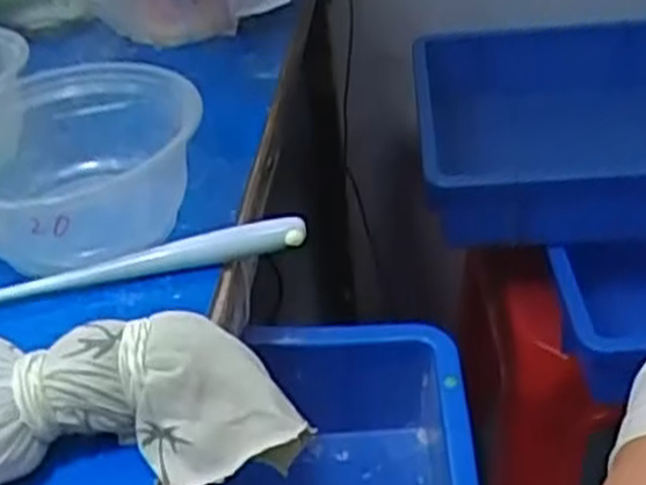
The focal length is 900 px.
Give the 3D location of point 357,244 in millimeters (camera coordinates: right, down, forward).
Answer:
(48, 2, 1233)

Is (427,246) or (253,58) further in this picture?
(427,246)

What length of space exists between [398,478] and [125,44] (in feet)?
1.158

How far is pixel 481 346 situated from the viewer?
924 mm

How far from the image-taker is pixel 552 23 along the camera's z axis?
90.8cm

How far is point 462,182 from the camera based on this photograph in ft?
2.241

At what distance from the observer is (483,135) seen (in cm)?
84.7

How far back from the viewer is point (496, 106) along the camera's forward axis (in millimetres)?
859

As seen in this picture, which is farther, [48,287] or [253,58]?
[253,58]

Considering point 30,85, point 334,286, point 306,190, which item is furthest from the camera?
point 334,286

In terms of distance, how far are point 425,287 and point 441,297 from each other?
68 millimetres

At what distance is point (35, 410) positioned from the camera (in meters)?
0.319

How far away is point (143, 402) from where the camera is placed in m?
0.325

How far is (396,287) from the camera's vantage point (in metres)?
1.408

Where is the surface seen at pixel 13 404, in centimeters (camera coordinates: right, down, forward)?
(-10.9, 5.7, 31.7)

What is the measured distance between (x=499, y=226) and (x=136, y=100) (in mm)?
339

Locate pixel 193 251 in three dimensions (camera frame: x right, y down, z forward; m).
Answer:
(-0.062, 0.004, 0.426)

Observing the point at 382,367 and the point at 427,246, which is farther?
the point at 427,246

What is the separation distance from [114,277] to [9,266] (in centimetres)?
5.5

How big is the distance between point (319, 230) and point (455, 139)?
334mm

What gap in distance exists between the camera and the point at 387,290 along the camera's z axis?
1.400m

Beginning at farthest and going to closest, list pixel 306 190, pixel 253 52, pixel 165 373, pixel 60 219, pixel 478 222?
pixel 306 190 > pixel 478 222 > pixel 253 52 > pixel 60 219 > pixel 165 373
